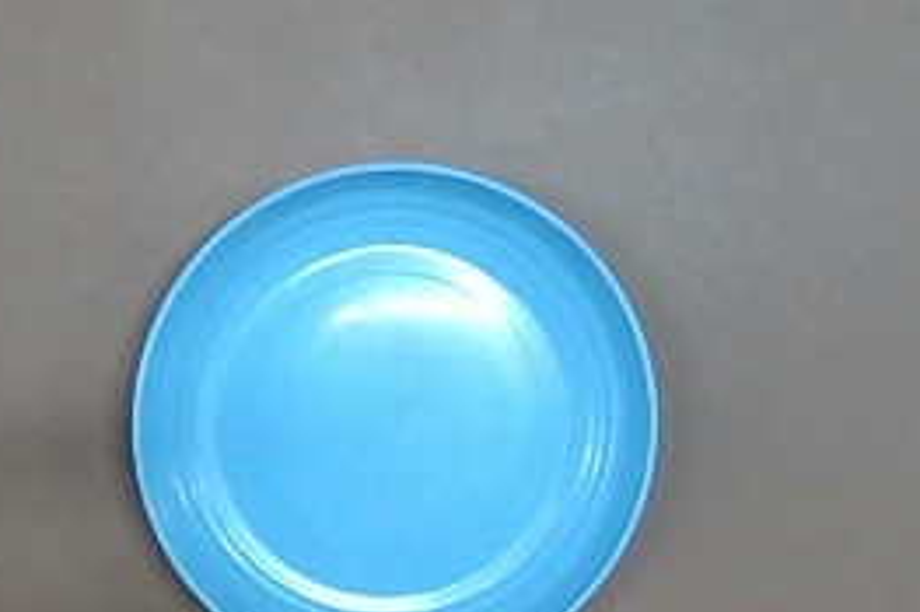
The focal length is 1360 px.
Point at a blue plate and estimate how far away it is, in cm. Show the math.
Pixel: (397, 389)
Opposite edges: (134, 423), (655, 423)
Apparent span = 655 - 134 = 521 px
True span: about 19.7 cm
Depth = focal length * true span / apparent span = 1360 * 19.7 / 521 = 51.4 cm
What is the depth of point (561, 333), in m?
0.53
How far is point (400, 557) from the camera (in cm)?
53.5
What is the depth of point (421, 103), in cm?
51.8
